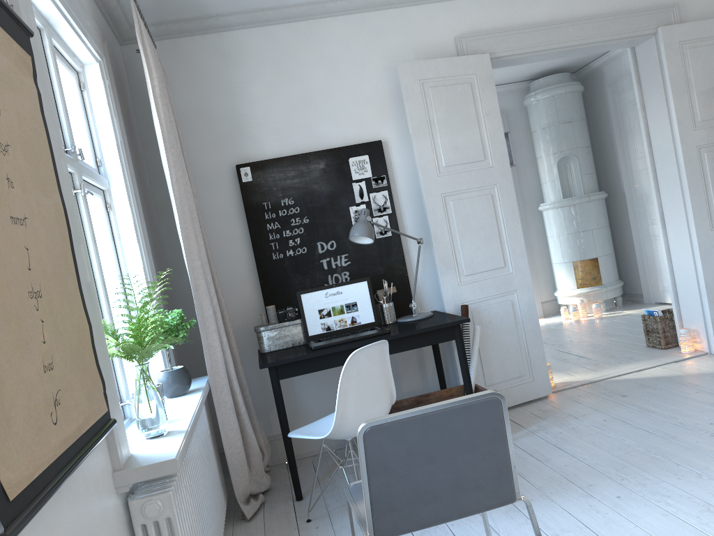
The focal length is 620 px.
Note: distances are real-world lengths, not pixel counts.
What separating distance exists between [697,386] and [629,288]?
3.77 metres

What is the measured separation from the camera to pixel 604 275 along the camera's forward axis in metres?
6.95

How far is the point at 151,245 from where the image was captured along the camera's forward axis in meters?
3.39

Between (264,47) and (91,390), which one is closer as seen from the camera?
(91,390)

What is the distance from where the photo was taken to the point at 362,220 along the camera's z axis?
355 centimetres

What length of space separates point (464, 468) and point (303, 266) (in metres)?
2.39

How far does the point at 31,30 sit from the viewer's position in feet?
5.60

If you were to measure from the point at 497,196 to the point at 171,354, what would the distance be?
2.30 m

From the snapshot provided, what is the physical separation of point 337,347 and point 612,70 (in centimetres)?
538

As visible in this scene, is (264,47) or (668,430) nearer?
(668,430)

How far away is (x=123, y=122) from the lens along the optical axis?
10.9 feet

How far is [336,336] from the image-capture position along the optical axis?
358cm

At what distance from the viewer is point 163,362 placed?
3.00 m

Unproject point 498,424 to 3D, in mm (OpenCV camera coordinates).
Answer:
(390, 401, 1707)

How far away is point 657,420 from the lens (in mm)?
3404

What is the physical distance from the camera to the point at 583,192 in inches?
274

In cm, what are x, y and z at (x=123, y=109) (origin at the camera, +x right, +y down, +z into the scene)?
(-128, -94, 340)

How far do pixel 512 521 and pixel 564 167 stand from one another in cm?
532

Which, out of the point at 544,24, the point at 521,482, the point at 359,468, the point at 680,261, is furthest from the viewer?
the point at 680,261

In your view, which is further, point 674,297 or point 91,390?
point 674,297

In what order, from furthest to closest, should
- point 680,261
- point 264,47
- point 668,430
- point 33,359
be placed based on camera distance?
point 680,261 → point 264,47 → point 668,430 → point 33,359

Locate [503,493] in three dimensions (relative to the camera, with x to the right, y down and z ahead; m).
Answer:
(0.42, 0.61, 1.77)

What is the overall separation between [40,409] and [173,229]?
8.85 ft
